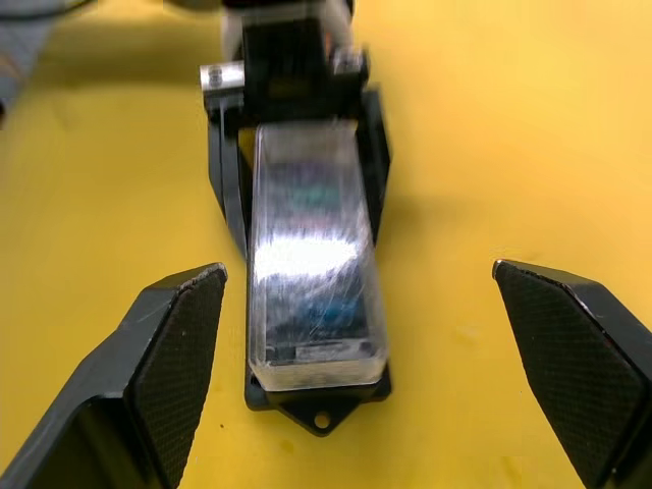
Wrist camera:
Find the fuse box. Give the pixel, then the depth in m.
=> [318, 399], 0.127 meters
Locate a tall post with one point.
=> not in this picture
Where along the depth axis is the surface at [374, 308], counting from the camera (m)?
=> 0.113 meters
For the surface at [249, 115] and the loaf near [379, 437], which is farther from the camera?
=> loaf not visible
